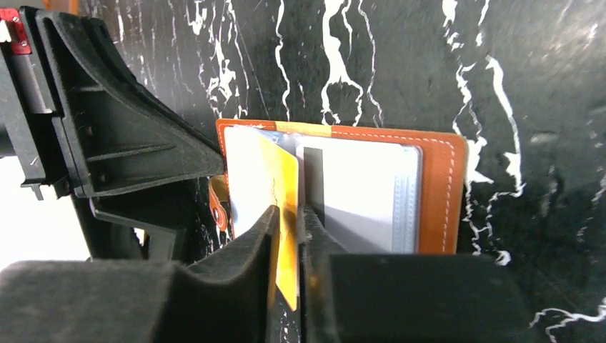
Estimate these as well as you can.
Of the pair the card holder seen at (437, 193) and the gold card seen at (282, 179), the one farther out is the gold card.
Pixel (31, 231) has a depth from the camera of 66cm.
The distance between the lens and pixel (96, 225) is 34cm.
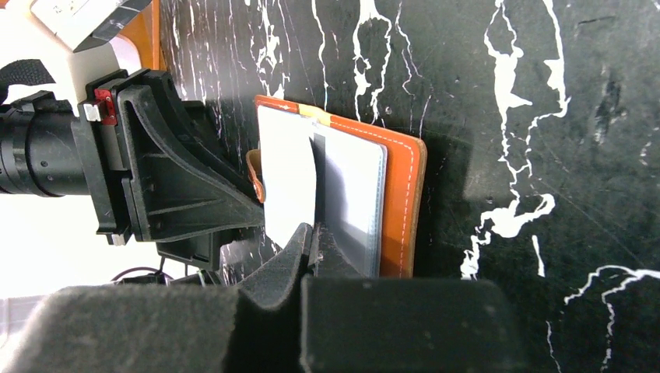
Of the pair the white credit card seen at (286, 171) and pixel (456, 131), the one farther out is the white credit card seen at (286, 171).
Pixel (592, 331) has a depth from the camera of 8cm.
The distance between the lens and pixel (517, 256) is 10cm.
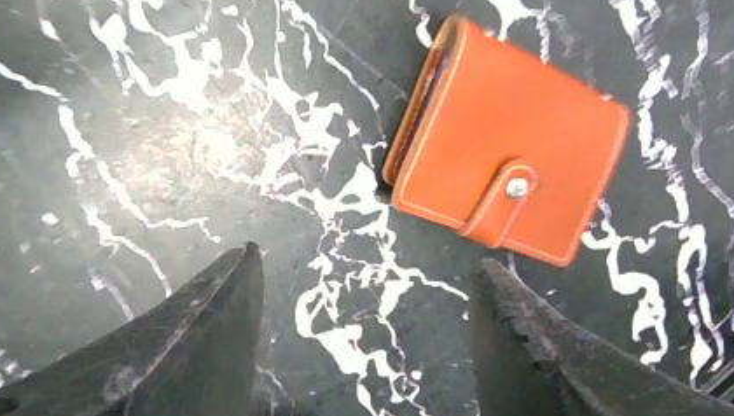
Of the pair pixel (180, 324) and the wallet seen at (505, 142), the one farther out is the wallet seen at (505, 142).
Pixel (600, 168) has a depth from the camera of 34cm.
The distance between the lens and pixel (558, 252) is 34cm.
